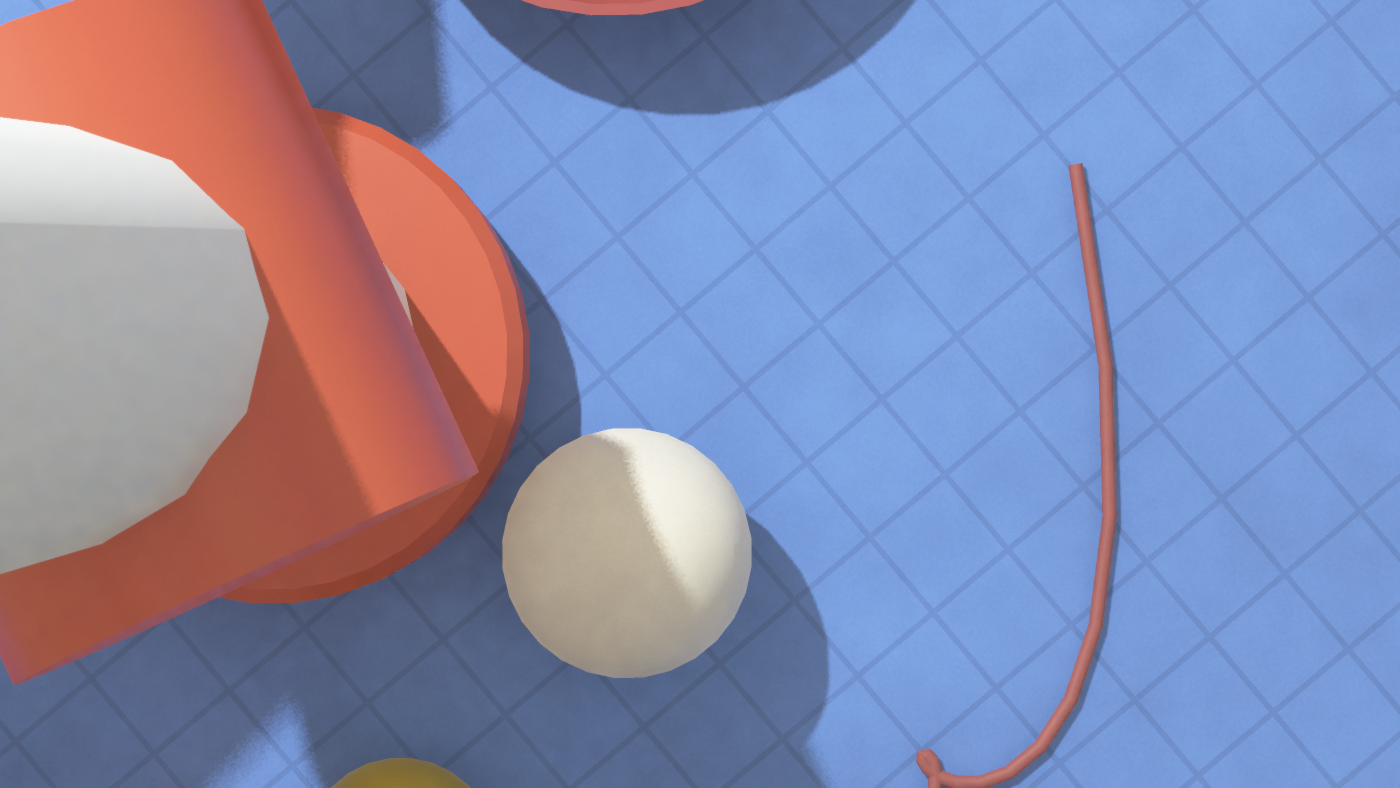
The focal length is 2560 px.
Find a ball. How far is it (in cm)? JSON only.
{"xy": [626, 553], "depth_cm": 64.9}
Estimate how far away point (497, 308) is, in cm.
68.2
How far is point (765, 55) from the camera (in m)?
0.72
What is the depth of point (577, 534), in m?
0.65
